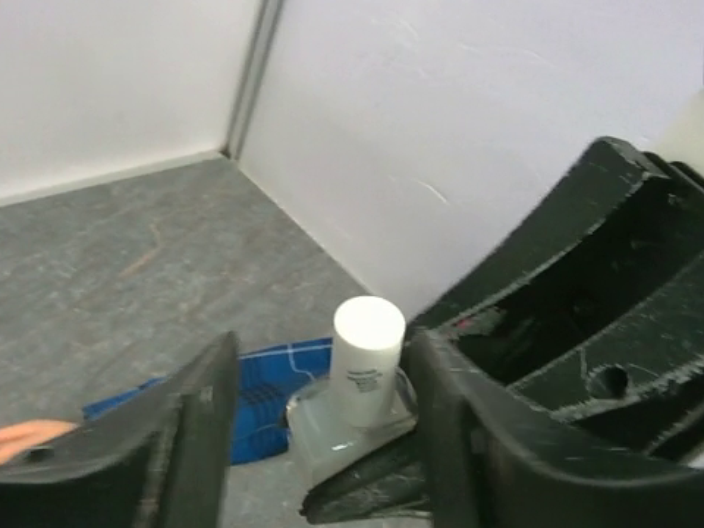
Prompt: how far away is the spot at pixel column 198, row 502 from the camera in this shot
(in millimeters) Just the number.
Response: 95

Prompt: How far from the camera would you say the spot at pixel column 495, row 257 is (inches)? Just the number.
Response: 6.6

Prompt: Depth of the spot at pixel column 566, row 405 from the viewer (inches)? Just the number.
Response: 5.4

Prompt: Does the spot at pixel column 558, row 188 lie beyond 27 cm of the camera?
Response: No

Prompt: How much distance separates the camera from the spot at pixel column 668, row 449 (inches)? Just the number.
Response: 5.7

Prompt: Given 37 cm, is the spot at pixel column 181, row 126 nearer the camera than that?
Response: No

